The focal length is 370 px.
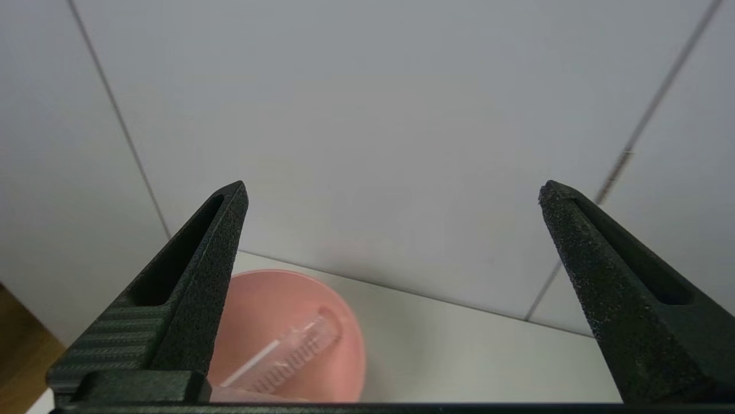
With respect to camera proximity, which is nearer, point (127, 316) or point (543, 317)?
point (127, 316)

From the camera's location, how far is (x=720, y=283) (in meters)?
0.287

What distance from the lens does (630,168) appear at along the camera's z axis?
0.816 ft

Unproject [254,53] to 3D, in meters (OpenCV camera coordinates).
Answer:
(-0.077, -0.107, 0.262)

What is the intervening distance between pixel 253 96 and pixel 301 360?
21.7 centimetres

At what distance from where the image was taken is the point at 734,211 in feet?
0.818

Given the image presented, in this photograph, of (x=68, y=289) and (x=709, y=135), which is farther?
(x=68, y=289)

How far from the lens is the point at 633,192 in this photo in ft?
0.851

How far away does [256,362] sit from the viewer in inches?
12.17

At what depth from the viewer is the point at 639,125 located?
230 millimetres

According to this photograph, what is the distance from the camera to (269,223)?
37.5 centimetres

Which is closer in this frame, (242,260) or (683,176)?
(683,176)

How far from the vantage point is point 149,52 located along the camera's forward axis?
279 mm

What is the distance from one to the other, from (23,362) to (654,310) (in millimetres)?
1584

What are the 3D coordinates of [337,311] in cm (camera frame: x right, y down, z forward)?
(-2.1, 8.5, 29.5)

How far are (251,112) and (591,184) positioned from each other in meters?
0.261

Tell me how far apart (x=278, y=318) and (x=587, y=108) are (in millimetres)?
282
